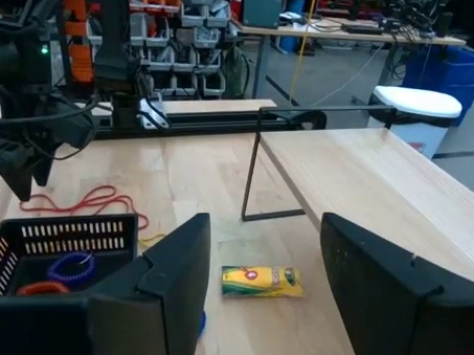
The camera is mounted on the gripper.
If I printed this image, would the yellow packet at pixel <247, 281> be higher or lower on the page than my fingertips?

The yellow packet at pixel <247, 281> is lower in the image.

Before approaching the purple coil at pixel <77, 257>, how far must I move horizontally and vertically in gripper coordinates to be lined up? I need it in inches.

To line the gripper up with the purple coil at pixel <77, 257> in its own frame, it should move 7.8 in left and 7.5 in down.

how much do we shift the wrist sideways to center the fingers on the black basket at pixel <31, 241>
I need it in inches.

Approximately 10.0 in left.

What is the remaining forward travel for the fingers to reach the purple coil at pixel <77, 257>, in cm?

The purple coil at pixel <77, 257>: 25.1 cm.

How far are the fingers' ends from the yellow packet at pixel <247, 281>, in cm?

The yellow packet at pixel <247, 281> is 30.8 cm away.

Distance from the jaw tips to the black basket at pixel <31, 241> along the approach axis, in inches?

Estimated 10.0 in.

